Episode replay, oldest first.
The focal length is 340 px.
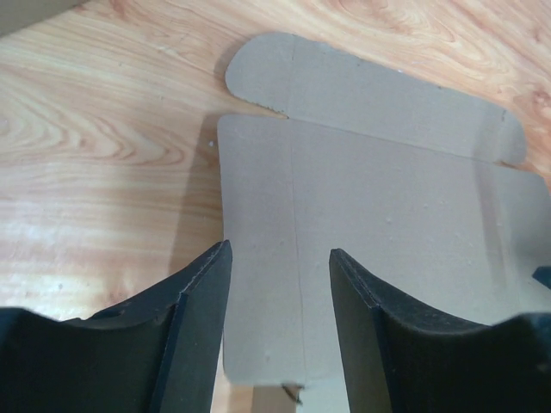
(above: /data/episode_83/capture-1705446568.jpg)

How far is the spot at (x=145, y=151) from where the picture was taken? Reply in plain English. Approximately 206 mm.
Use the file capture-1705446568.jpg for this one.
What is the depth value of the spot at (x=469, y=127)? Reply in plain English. Maybe 342 mm.
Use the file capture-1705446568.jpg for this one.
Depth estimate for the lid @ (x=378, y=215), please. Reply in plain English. Close to 267 mm.
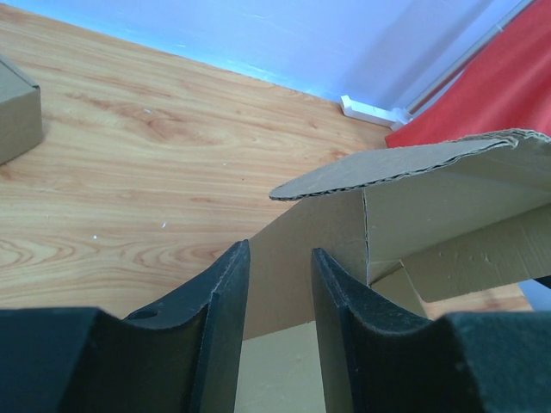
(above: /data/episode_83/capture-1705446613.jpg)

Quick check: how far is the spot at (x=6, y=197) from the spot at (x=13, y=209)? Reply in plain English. roughly 13 mm
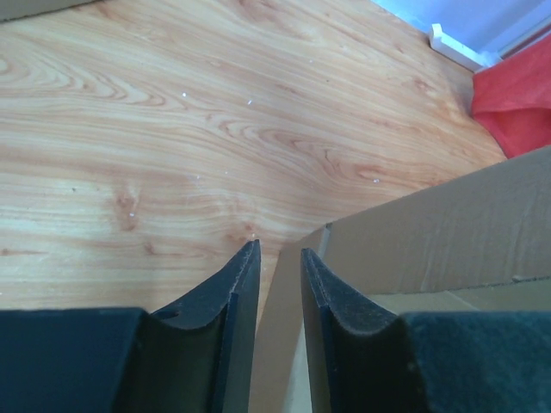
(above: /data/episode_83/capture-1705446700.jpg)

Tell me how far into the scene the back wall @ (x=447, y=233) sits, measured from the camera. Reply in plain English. It's about 139 mm away.
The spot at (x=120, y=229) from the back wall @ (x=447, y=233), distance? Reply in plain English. Looks like 193 mm.
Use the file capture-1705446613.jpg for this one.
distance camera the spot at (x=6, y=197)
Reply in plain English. 281 mm from the camera.
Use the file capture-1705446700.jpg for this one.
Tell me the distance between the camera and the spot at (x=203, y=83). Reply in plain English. The spot at (x=203, y=83) sits about 302 mm away.
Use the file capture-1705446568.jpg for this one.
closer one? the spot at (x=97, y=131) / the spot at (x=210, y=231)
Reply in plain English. The spot at (x=97, y=131) is the nearer one.
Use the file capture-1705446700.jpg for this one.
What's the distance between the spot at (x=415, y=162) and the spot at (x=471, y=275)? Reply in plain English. Somewhere around 350 mm.
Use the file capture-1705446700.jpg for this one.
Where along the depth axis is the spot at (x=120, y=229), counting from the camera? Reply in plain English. Estimated at 221 mm.
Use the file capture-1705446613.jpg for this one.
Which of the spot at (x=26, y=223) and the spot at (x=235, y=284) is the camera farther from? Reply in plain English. The spot at (x=26, y=223), it's more distant.
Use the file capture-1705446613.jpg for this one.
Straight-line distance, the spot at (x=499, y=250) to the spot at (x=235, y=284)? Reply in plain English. Close to 315 mm.
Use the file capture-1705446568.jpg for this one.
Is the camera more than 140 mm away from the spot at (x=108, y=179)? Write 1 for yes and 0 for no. 1
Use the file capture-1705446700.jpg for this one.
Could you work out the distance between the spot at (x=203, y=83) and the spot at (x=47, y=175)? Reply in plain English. Close to 152 mm.
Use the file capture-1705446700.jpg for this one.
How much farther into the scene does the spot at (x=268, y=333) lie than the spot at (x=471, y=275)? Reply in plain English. The spot at (x=268, y=333) sits 110 mm further back.
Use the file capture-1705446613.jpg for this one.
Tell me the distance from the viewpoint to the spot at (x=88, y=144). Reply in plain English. 348 mm, roughly.
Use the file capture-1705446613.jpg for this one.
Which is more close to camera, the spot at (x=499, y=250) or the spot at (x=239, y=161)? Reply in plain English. That would be the spot at (x=499, y=250).
